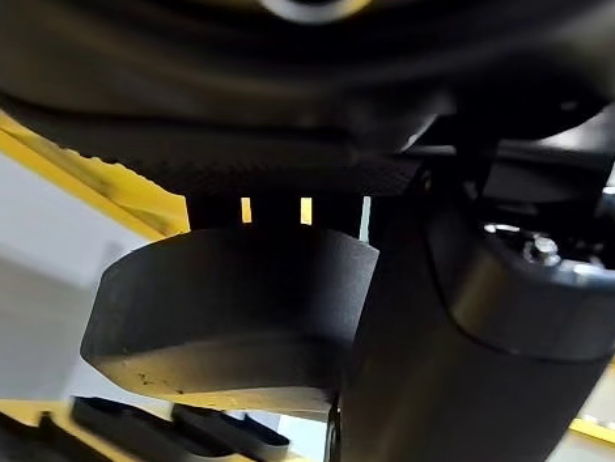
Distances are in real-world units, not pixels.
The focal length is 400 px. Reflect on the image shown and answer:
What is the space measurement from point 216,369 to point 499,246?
0.251 feet

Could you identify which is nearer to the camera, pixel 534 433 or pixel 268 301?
pixel 534 433

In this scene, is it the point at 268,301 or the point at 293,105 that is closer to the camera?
the point at 293,105

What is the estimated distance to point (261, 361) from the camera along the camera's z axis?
0.094 metres

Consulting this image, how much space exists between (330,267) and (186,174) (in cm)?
4.1

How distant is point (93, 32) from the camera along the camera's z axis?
4.9 cm

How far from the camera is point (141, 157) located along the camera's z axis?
65 millimetres

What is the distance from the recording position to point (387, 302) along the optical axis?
72 mm

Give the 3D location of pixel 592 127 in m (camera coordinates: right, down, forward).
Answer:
(0.038, -0.014, 0.054)

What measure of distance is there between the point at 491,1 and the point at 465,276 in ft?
0.110

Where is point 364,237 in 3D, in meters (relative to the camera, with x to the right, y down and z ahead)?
(0.017, 0.003, 0.120)

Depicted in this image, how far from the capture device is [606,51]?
46 mm

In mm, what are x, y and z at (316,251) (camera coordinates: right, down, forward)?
(2, 6, 102)

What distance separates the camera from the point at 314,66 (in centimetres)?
4.9

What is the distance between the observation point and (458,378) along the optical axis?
0.202ft

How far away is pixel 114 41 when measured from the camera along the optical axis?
5.0 cm

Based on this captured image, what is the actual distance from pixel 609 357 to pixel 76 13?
0.291ft

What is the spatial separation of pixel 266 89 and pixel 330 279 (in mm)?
57

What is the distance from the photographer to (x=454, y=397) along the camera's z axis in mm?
63

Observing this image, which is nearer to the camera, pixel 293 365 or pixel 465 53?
pixel 465 53

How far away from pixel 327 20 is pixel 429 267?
3.7cm
